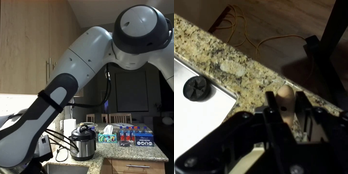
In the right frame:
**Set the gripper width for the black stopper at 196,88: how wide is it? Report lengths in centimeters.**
~8.8 cm

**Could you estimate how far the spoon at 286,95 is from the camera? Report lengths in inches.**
~6.4 in

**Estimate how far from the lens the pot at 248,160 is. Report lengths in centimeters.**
~32.5 cm

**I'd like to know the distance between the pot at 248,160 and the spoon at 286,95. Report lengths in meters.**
~0.210 m

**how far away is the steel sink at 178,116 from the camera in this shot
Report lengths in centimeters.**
~58.0 cm

